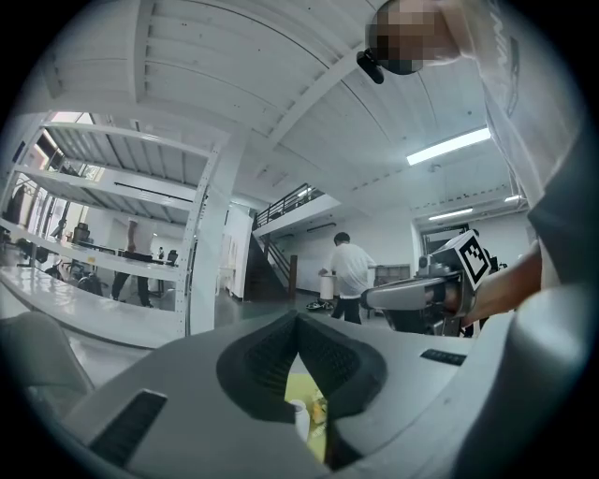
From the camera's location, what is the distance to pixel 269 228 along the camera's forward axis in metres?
5.717

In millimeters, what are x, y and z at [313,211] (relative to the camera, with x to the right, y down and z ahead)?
(372, -773, 3980)

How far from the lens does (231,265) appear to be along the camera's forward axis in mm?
3944

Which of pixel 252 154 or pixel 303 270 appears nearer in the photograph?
pixel 252 154

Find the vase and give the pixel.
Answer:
(300,417)

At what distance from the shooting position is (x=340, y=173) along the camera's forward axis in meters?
2.497

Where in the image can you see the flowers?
(320,410)

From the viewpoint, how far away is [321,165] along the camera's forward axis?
2322 mm

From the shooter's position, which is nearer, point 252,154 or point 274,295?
point 252,154

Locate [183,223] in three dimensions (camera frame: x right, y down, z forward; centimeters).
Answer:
(-113.8, -15.4, 115.3)

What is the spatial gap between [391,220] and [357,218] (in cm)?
107.6

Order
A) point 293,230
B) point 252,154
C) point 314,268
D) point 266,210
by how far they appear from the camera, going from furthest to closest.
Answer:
1. point 266,210
2. point 293,230
3. point 314,268
4. point 252,154

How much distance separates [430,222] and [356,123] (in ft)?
16.137

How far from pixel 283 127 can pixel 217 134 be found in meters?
0.851

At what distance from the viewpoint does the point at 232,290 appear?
11.461ft

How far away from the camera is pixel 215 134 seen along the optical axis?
4.637 feet

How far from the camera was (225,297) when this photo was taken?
323.7cm

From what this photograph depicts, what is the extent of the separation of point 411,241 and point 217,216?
3.896 metres

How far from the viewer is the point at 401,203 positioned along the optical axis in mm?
3208
